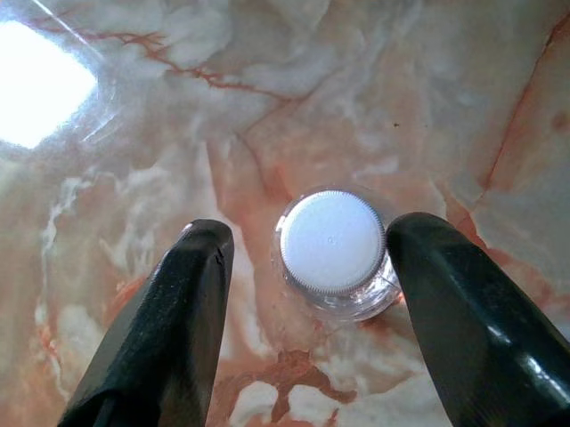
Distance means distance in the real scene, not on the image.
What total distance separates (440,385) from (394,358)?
0.135 meters

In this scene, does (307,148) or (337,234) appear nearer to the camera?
(337,234)

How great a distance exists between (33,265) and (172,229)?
0.112 metres

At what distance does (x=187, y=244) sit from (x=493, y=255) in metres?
0.184

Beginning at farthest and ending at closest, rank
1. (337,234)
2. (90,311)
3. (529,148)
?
(90,311), (529,148), (337,234)

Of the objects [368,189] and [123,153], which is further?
[123,153]

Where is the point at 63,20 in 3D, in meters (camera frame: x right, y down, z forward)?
(-0.180, -0.154, 0.294)

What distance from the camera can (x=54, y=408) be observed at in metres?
0.243

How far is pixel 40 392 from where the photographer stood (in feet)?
0.810

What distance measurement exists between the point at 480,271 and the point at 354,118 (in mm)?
177

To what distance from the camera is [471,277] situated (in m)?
0.068

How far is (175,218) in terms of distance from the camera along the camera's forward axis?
24.5 centimetres

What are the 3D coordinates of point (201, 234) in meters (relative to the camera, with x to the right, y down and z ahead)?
(-0.022, 0.006, 0.092)

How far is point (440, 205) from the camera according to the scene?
0.213 m

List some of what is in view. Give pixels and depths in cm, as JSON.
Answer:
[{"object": "white cap", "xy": [331, 242], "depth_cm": 9.5}]

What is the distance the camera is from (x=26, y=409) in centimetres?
24.8

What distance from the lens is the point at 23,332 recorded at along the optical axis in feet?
0.842

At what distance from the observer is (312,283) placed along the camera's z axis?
9.4cm
